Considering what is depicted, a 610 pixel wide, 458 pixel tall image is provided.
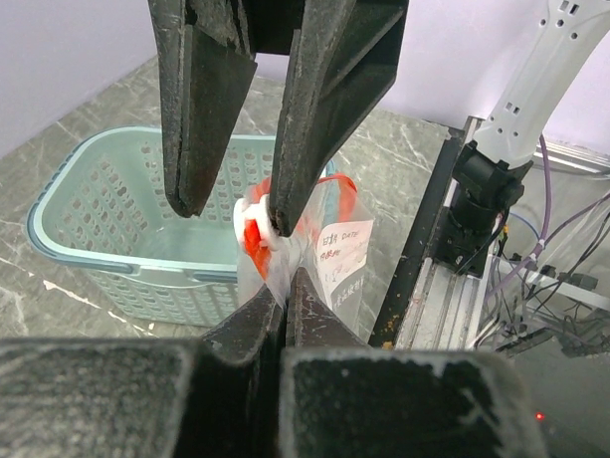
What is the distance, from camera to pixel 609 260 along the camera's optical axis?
33.02 inches

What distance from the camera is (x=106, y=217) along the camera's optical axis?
48.2cm

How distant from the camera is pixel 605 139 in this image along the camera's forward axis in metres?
0.703

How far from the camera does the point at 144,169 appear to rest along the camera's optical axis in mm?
504

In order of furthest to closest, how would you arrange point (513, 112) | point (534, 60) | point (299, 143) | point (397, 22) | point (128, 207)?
point (128, 207)
point (513, 112)
point (534, 60)
point (397, 22)
point (299, 143)

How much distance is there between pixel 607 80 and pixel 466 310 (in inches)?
18.72

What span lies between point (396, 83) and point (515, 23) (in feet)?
0.769

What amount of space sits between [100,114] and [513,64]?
0.787 m

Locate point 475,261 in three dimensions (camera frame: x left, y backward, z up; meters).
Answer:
(-0.241, -0.547, -0.046)

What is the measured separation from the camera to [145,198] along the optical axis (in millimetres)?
537

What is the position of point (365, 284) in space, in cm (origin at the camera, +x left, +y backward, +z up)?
(-8.3, -53.1, -7.5)

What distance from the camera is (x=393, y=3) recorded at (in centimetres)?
12.1

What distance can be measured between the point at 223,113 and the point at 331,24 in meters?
0.044

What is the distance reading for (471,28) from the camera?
66.7 centimetres

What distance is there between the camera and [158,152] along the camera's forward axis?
48.6 cm

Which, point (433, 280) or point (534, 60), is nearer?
point (534, 60)

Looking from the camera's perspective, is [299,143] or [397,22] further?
[397,22]

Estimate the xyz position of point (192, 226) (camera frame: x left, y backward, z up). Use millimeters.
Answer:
(167, -582, 4)

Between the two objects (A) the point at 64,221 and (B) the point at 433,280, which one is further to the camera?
(B) the point at 433,280

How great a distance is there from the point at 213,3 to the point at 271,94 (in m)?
0.765

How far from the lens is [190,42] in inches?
3.66

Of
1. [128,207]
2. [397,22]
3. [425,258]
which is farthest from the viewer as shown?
[425,258]

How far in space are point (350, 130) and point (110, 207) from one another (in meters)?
0.442
